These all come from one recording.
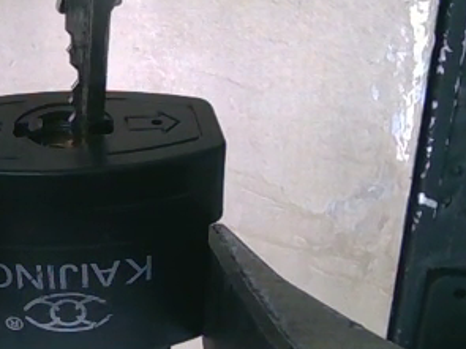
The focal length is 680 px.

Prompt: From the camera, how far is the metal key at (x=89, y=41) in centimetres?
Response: Approximately 10.7 centimeters.

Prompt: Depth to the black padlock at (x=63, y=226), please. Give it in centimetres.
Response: Depth: 11.4 centimeters.

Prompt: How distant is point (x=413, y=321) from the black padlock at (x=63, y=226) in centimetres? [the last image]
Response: The distance is about 32.3 centimeters.

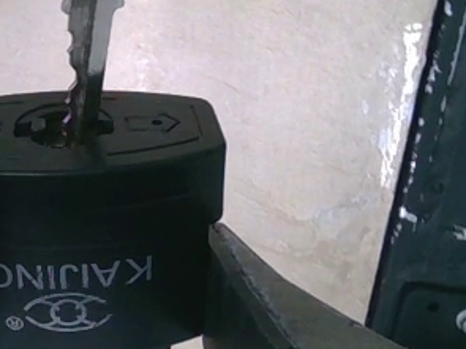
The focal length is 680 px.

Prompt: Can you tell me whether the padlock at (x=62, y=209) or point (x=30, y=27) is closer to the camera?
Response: The closer one is the padlock at (x=62, y=209).

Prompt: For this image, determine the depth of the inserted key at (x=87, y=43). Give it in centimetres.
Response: It's roughly 10.7 centimeters from the lens.

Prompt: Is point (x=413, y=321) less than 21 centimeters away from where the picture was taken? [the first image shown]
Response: No.

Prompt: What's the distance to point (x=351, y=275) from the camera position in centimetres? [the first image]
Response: It's roughly 39.6 centimeters from the lens.

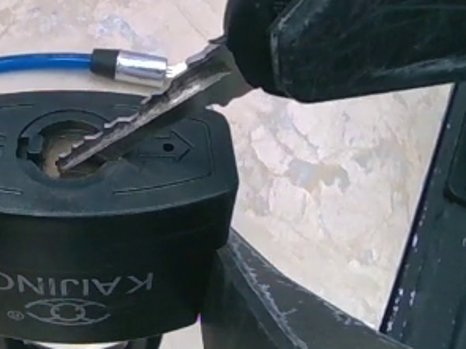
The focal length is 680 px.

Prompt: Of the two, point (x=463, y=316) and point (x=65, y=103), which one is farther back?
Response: Point (x=463, y=316) lies farther out.

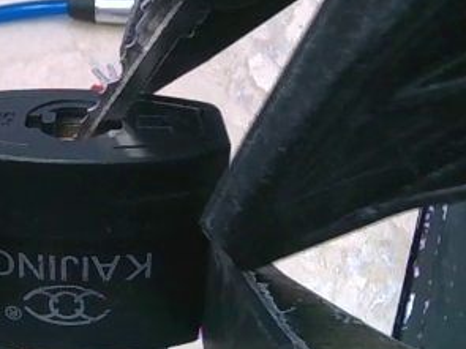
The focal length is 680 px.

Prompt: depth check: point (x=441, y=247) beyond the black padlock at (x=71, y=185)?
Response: Yes.

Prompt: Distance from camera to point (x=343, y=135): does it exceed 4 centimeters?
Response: Yes.

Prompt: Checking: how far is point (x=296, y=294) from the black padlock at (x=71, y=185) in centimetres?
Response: They're about 3.9 centimeters apart.

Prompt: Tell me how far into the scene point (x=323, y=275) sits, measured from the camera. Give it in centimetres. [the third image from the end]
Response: Its depth is about 40.4 centimeters.

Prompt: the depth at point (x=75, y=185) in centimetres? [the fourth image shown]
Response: Estimated at 11.1 centimeters.

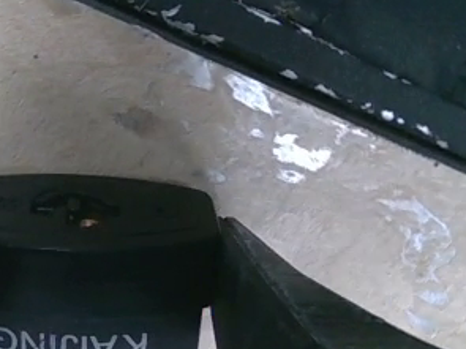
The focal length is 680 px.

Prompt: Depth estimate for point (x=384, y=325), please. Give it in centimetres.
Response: 9.5 centimeters or so.

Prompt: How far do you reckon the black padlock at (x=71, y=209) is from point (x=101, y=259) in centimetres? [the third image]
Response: ~1.2 centimeters

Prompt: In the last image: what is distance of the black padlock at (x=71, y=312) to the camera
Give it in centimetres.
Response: Somewhere near 12.6 centimeters.

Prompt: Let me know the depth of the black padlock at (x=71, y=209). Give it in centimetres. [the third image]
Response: About 10.4 centimeters from the camera.

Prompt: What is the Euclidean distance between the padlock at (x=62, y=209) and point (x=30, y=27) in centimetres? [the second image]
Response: It comes to 26.1 centimeters.

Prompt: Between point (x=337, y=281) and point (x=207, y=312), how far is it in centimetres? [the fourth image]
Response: Somewhere around 28.9 centimeters.

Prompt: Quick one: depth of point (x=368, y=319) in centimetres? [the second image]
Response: That's 41.4 centimeters.

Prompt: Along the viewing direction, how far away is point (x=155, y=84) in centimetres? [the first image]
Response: Estimated at 34.8 centimeters.

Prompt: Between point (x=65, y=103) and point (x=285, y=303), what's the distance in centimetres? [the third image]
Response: 5.2 centimeters or so.

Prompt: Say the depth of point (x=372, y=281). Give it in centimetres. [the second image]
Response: Maybe 40.6 centimeters.

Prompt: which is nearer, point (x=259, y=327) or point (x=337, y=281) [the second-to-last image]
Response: Point (x=259, y=327), I think.

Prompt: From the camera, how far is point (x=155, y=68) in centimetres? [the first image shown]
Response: It's roughly 34.5 centimeters from the lens.

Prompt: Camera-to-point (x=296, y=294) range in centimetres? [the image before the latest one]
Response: I'd estimate 10.4 centimeters.

